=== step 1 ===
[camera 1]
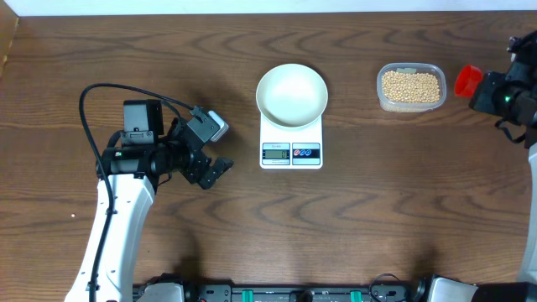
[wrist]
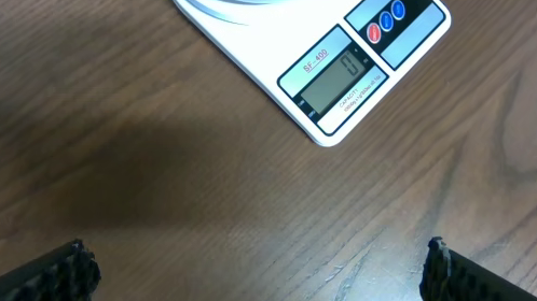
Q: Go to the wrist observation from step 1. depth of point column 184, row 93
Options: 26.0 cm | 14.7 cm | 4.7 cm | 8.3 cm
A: 26.0 cm
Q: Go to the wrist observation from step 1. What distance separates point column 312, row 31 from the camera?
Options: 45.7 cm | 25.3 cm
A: 25.3 cm
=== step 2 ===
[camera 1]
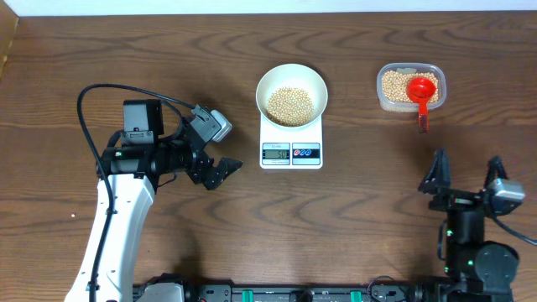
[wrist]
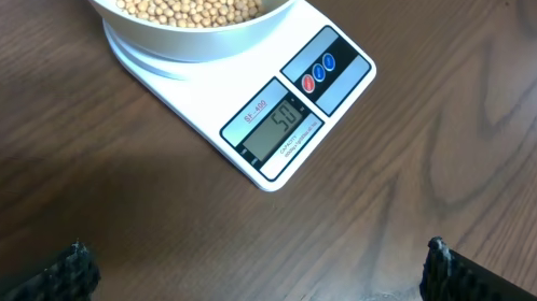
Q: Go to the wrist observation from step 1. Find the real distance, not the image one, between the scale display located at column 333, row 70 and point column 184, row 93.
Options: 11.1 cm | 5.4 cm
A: 11.1 cm
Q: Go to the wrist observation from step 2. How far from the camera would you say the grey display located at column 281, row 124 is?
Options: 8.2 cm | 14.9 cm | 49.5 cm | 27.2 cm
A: 27.2 cm
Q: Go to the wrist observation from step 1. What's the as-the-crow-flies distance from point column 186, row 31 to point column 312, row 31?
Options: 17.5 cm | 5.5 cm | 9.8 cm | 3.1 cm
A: 9.8 cm
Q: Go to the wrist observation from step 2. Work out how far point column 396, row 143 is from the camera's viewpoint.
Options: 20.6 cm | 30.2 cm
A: 30.2 cm
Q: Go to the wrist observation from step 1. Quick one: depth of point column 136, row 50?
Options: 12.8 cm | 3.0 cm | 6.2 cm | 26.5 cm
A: 26.5 cm
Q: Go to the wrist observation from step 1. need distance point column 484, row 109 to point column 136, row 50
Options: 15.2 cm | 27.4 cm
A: 27.4 cm
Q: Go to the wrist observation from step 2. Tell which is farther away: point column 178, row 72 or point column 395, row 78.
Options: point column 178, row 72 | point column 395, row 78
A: point column 395, row 78
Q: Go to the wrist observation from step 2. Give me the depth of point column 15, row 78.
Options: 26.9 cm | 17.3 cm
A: 26.9 cm
